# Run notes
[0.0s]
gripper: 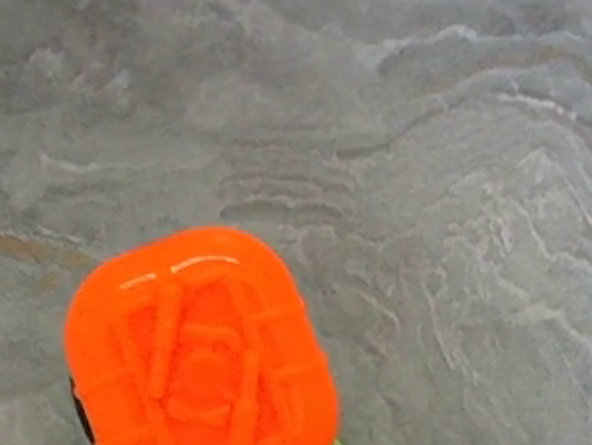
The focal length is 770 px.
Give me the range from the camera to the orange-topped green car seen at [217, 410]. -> 0.078 metres
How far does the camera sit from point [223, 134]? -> 0.114 metres
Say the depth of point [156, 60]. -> 0.116 metres
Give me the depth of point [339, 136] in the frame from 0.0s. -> 0.115 metres
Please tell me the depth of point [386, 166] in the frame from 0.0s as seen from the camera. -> 0.114 metres
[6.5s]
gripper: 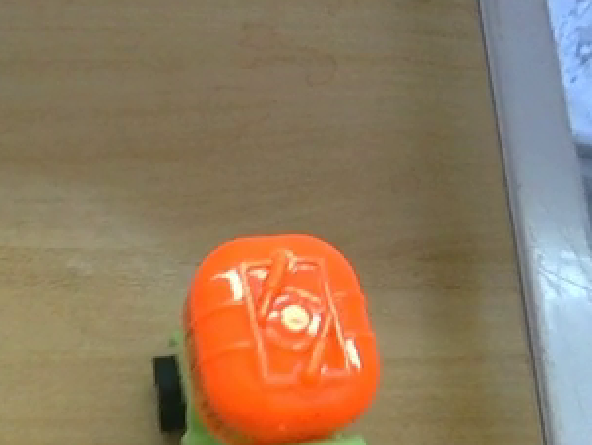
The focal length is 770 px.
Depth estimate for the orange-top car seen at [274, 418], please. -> 0.101 metres
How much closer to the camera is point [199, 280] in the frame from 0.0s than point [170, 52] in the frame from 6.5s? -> 0.088 metres
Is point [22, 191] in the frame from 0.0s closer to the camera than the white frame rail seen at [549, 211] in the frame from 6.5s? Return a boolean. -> True
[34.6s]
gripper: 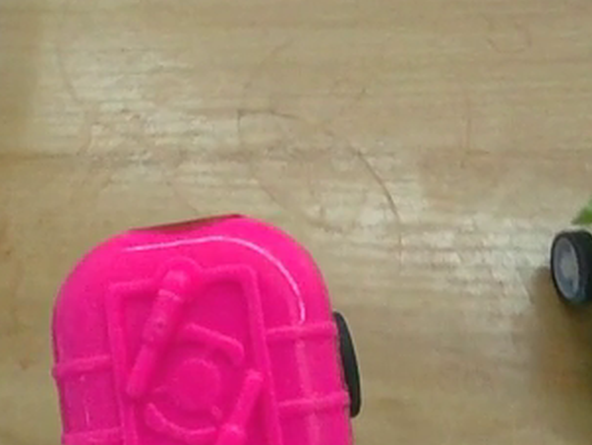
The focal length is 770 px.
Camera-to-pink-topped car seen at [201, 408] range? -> 0.065 metres
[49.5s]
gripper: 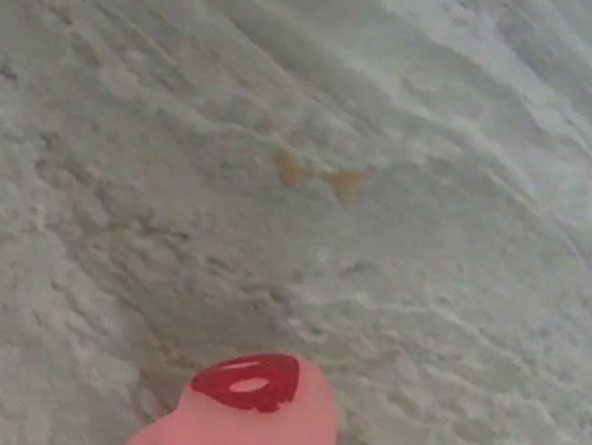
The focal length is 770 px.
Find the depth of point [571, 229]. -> 0.104 metres
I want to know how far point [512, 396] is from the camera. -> 0.103 metres
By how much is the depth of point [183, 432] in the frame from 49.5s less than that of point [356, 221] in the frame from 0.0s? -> 0.032 metres
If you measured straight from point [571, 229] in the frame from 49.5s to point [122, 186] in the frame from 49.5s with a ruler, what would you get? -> 0.060 metres
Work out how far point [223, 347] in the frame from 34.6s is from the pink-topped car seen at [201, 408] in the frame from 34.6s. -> 0.006 metres
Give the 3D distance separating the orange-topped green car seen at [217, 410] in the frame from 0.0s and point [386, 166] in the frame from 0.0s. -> 0.050 metres
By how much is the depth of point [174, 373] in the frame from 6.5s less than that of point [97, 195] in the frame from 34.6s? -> 0.025 metres
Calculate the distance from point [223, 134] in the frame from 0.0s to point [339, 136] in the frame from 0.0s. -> 0.017 metres
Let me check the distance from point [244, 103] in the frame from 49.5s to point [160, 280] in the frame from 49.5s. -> 0.026 metres
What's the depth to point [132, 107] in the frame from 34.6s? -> 0.165 metres
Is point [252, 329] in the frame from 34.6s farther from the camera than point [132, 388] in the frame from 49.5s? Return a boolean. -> False
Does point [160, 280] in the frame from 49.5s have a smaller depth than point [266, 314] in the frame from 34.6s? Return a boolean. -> False
